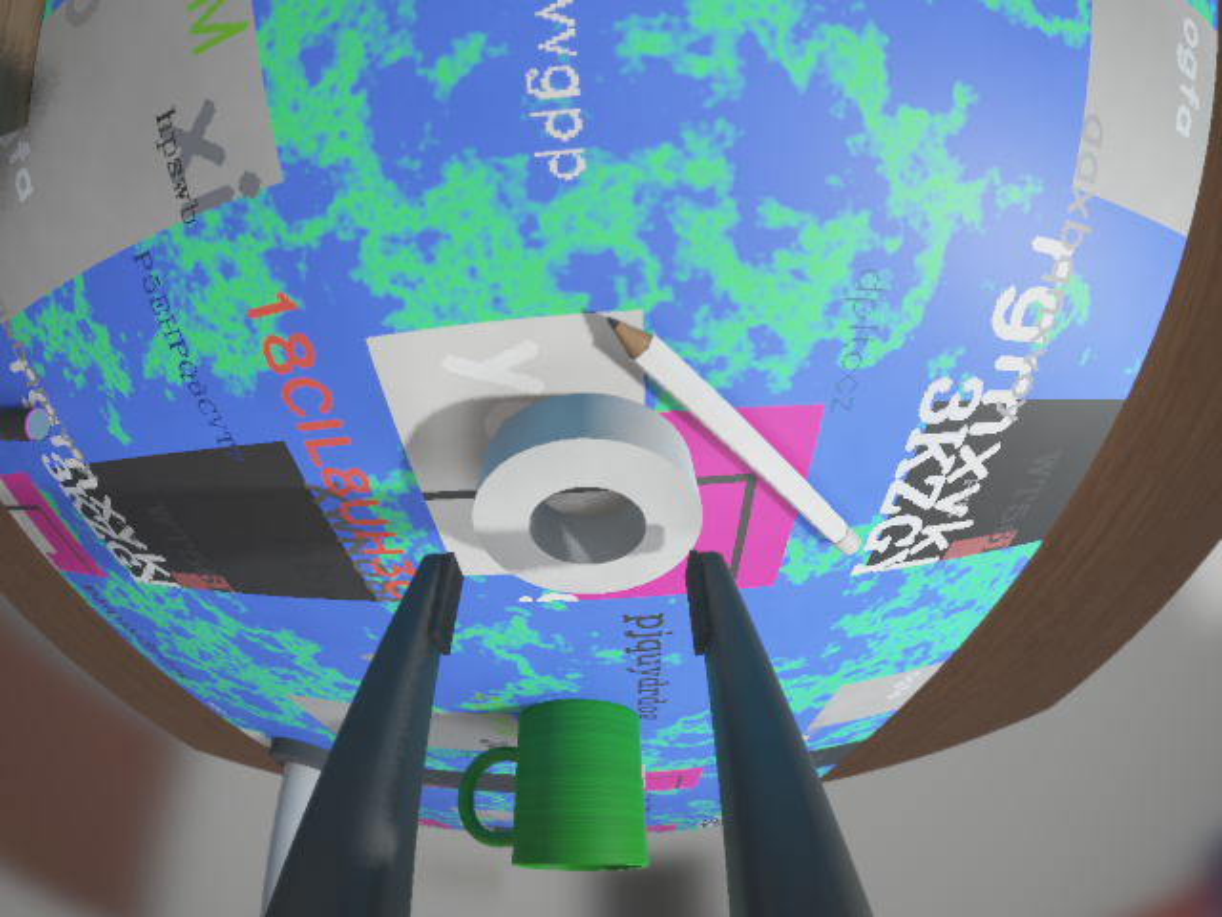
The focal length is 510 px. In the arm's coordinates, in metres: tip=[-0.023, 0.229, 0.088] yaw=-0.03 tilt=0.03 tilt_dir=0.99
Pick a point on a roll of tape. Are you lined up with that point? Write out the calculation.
Roll of tape: at (587, 457)
Where the gripper would land: (573, 489)
Gap right in the image ≈ 0.006 m
Gap up in the image ≈ 0.029 m
Image right, in the arm's axes = (cos(yaw), sin(yaw)) = (cos(-0.03), sin(-0.03)) = (1.000, -0.030)
Image up, in the arm's axes = (-sin(yaw), cos(yaw)) = (0.030, 1.000)
Move = gap right × image right + gap up × image up = 0.006 × (1.000, -0.030) + 0.029 × (0.030, 1.000) = (0.007, 0.029) m
New position = tip + move = (-0.023, 0.229) + (0.007, 0.029) = (-0.016, 0.258) m
Distance to move = √(0.007² + 0.029²) = 0.030 m
Lined up (within 0.02 m)? 0.030 ≥ 0.02, so no
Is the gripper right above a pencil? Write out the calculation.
Pencil: at (732, 430)
Where the gripper would land: (573, 489)
Gap right in the image ≈ 0.043 m
Gap up in the image ≈ 0.028 m
Image right, in the arm's axes = (cos(yaw), sin(yaw)) = (cos(-0.03), sin(-0.03)) = (1.000, -0.030)
Image up, in the arm's axes = (-sin(yaw), cos(yaw)) = (0.030, 1.000)
Move = gap right × image right + gap up × image up = 0.043 × (1.000, -0.030) + 0.028 × (0.030, 1.000) = (0.044, 0.027) m
New position = tip + move = (-0.023, 0.229) + (0.044, 0.027) = (0.021, 0.256) m
Distance to move = √(0.044² + 0.027²) = 0.052 m
Lined up (within 0.02 m)? 0.052 ≥ 0.02, so no
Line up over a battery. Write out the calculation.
Battery: at (39, 425)
Where the gripper would land: (573, 489)
Gap right in the image ≈ -0.226 m
Gap up in the image ≈ 0.045 m
Image right, in the arm's axes = (cos(yaw), sin(yaw)) = (cos(-0.03), sin(-0.03)) = (1.000, -0.030)
Image up, in the arm's axes = (-sin(yaw), cos(yaw)) = (0.030, 1.000)
Move = gap right × image right + gap up × image up = -0.226 × (1.000, -0.030) + 0.045 × (0.030, 1.000) = (-0.225, 0.052) m
New position = tip + move = (-0.023, 0.229) + (-0.225, 0.052) = (-0.248, 0.281) m
Distance to move = √((-0.225)² + 0.052²) = 0.231 m
Lined up before the move (within 0.02 m)? 0.231 ≥ 0.02, so no
